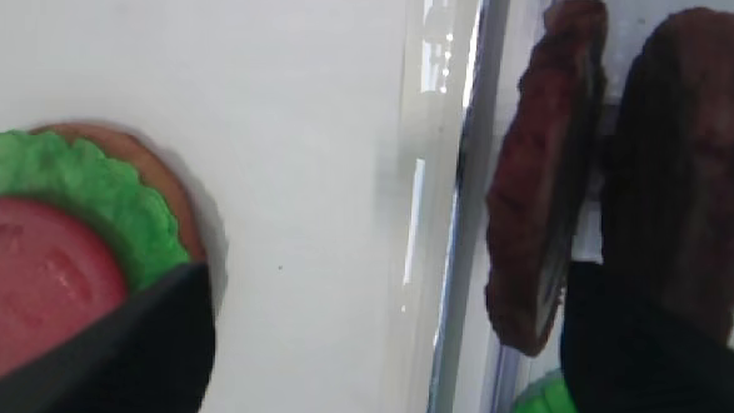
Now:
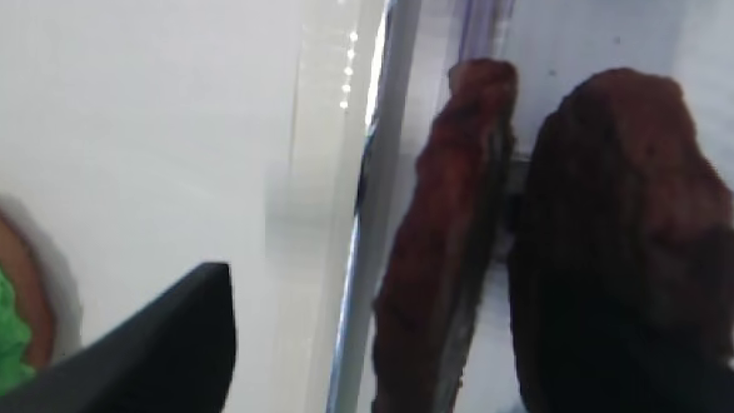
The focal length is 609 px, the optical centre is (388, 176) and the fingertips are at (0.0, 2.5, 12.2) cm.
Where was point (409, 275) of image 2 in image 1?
[515, 170]
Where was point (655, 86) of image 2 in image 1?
[722, 21]
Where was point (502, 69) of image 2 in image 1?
[593, 4]
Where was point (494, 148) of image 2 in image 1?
[587, 72]
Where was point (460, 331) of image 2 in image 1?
[561, 239]
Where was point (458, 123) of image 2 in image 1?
[554, 48]
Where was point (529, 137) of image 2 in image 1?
[619, 80]
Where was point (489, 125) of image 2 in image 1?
[582, 49]
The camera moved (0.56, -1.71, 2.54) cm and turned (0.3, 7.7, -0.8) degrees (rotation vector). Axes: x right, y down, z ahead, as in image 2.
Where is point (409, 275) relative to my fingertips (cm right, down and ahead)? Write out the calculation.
Match in image 1: (515, 170)
Lens distortion: small
Without the rotation = (515, 170) rotated by (-0.3, -7.7, 0.8) degrees = (431, 174)
Shift in y = 174 − 275 = -101 px
Pixels from centre = 174 − 176 = -2 px
Depth = (focal length × move down − pixels from centre × move ahead) ÷ shift = (609 × (-1.71) − (-2) × 2.54) ÷ (-101) = (-1041.39 − (-5.08)) ÷ (-101) = -1036.31 ÷ (-101) = 10.3 cm
Right of the camera = (x − centre x) × depth ÷ focal length = (409 − 388) × 10.3 ÷ 609 = 0.4 cm
Down from the camera = (y − centre y) × depth ÷ focal length = (275 − 176) × 10.3 ÷ 609 = 1.7 cm
From the fingertips = (right, down, depth) − fingertips = (0.4, 1.7, 10.3) − (0.0, 2.5, 12.2) = (0.4, -0.8, -1.9) cm
Would closing now pinch that exact spot? maybe
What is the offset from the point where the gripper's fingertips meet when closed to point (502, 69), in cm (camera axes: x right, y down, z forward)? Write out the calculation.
Match in image 1: (593, 4)
Lens distortion: small
Without the rotation = (593, 4) rotated by (-0.3, -7.7, 0.8) degrees = (507, 16)
Shift in y = 16 − 69 = -53 px
Pixels from centre = 16 − 176 = -160 px
Depth = (focal length × move down − pixels from centre × move ahead) ÷ shift = (609 × (-1.71) − (-160) × 2.54) ÷ (-53) = (-1041.39 − (-406.4)) ÷ (-53) = -634.99 ÷ (-53) = 12.0 cm
Right of the camera = (x − centre x) × depth ÷ focal length = (502 − 388) × 12.0 ÷ 609 = 2.2 cm
Down from the camera = (y − centre y) × depth ÷ focal length = (69 − 176) × 12.0 ÷ 609 = -2.1 cm
From the fingertips = (right, down, depth) − fingertips = (2.2, -2.1, 12.0) − (0.0, 2.5, 12.2) = (2.2, -4.6, -0.2) cm
Would closing now pinch that exact spot? no
